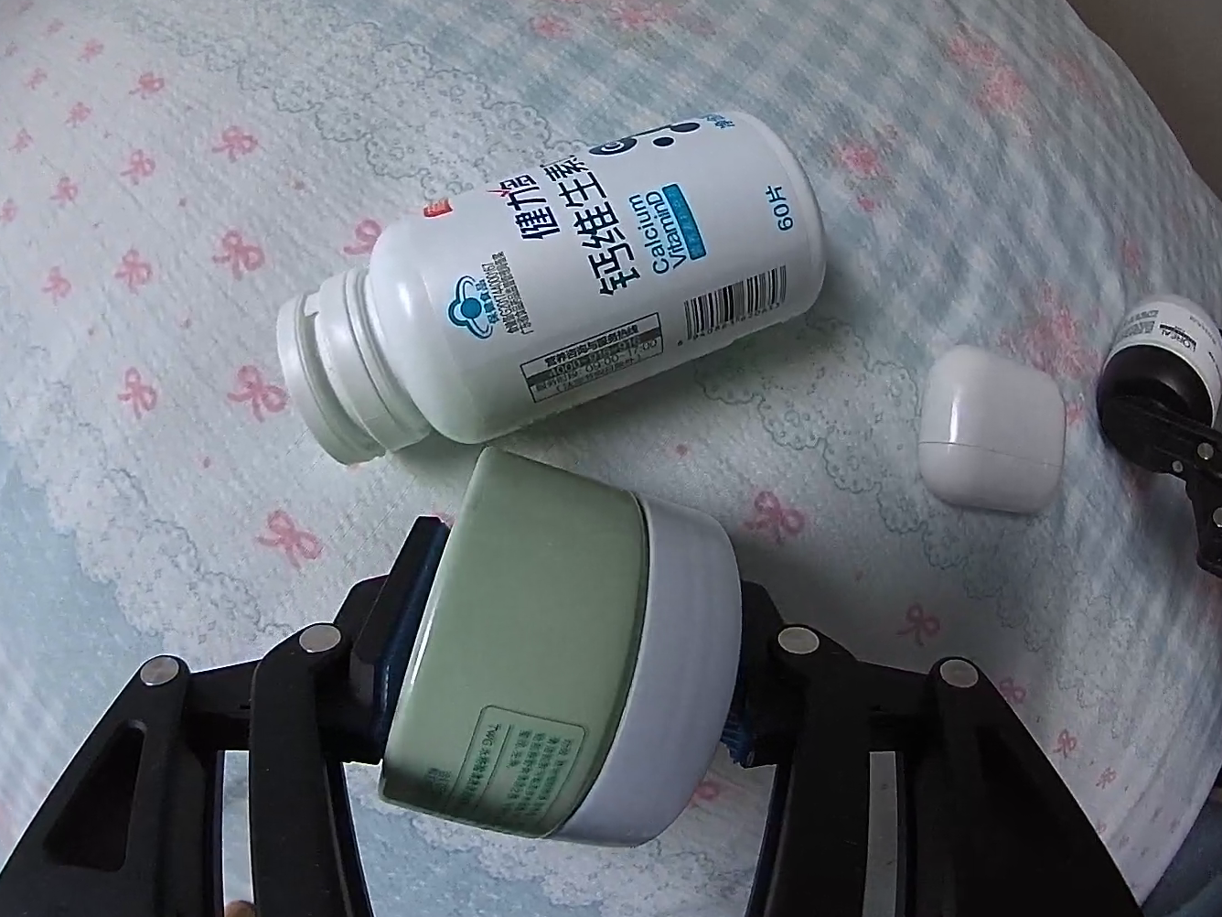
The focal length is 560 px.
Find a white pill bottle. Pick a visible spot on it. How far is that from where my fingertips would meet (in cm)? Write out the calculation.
Where the fingertips would meet: at (560, 538), depth ≈ 13.1 cm
White pill bottle: at (562, 283), depth ≈ 8.1 cm
Ahead = object depth − fingertip depth = 8.1 − 13.1 = -5.0 cm
Right of the fingertips ≈ 0.0 cm
Down from the fingertips ≈ -5.1 cm
Total distance = √(ahead² + right² + down²) = √((-5.0)² + 0.0² + (-5.1)²) = 7.1 cm
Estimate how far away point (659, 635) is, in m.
0.068
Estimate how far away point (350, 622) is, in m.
0.081
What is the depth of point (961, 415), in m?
0.113
